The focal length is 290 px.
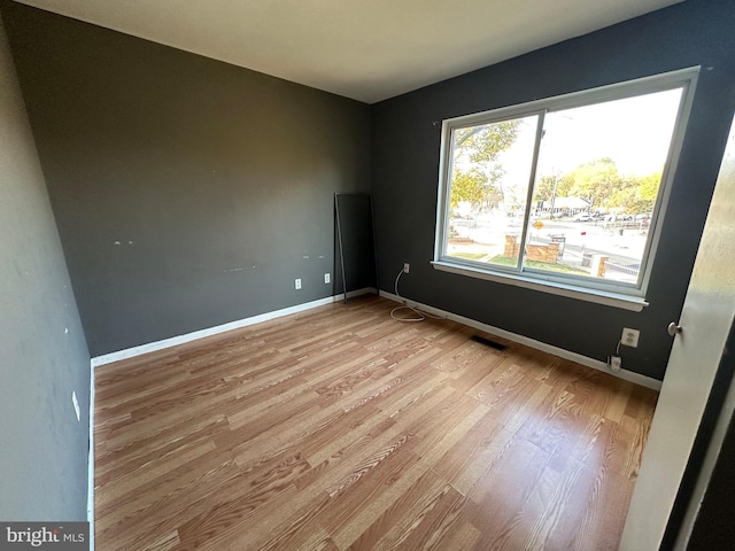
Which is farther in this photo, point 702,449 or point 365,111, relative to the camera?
point 365,111

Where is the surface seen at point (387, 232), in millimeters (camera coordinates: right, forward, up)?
(263, 3750, 563)

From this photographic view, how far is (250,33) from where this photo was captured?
6.76 feet

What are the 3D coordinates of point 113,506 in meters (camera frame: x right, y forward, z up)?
(-1.11, 1.25, -1.01)

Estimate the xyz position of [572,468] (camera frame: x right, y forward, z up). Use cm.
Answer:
(103, 144, -97)

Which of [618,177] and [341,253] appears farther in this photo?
[341,253]

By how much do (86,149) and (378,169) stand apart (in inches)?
108

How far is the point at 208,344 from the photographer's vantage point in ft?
8.61

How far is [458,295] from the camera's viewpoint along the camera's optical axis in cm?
311

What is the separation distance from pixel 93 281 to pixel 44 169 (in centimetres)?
80

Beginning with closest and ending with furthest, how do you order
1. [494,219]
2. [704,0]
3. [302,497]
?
[302,497], [704,0], [494,219]

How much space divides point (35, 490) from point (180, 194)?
2.24 meters

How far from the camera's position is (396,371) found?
2244 mm

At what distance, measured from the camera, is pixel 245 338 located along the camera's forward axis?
2.76m

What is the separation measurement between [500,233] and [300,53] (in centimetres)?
235

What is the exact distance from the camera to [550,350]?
2.50 metres

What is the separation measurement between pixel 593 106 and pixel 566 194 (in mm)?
632

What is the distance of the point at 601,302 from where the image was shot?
2.16 metres

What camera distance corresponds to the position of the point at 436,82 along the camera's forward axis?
9.49ft

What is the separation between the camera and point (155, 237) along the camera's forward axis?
2.40 metres

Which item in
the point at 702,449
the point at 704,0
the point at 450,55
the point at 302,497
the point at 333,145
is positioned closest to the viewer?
the point at 702,449

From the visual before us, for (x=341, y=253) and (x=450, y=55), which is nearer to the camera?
(x=450, y=55)

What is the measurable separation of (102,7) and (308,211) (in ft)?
6.63
